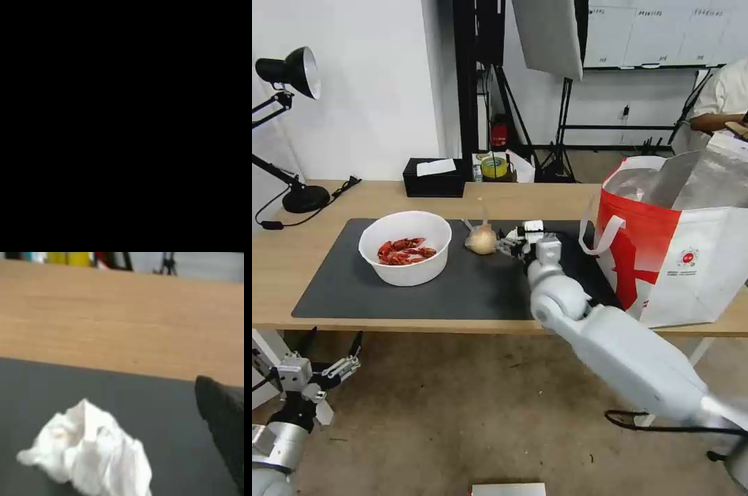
Which object, the spot at pixel (186, 438) or the crumpled white tissue at (93, 465), has more distance to the camera?
=> spot at pixel (186, 438)
how far is it the spot at pixel (126, 464) to the crumpled white tissue at (93, 465)
[mm] Number only.
=> 20
What depth does the camera see the spot at pixel (126, 464) at? [mm] Number only.
=> 168
